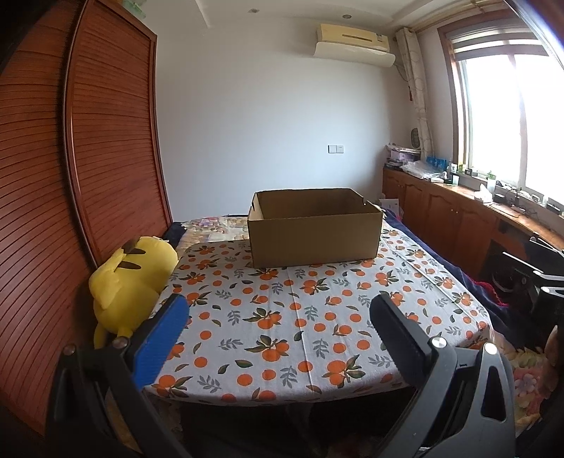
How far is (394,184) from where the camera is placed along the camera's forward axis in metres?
2.055

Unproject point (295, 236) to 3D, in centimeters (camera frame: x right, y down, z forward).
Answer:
(3.3, 0.7, 46.4)

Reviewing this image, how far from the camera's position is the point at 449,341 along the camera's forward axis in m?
0.246

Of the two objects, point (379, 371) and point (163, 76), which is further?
point (163, 76)

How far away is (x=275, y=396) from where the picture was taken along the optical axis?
22.1 centimetres

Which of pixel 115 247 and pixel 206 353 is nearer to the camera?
pixel 206 353

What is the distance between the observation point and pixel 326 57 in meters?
1.655

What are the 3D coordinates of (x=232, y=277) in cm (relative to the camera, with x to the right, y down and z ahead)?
(-10.8, 9.7, 47.3)

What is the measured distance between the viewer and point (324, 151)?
83.48 inches

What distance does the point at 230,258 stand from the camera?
0.547 m

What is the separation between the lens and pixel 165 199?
1209 millimetres

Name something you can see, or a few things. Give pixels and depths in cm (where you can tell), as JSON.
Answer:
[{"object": "slatted wooden wardrobe", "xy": [71, 176]}, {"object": "yellow plush toy", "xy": [130, 278], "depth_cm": 54.8}, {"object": "orange-print cloth", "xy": [300, 317], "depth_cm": 35.4}, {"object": "open brown cardboard box", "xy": [314, 229], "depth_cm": 45.8}]

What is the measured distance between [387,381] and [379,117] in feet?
8.192

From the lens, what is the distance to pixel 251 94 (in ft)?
5.957

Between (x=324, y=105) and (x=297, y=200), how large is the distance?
1.786 m

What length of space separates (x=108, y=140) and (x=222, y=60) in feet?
5.562

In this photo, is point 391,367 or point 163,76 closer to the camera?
point 391,367

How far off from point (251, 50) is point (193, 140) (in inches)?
44.73
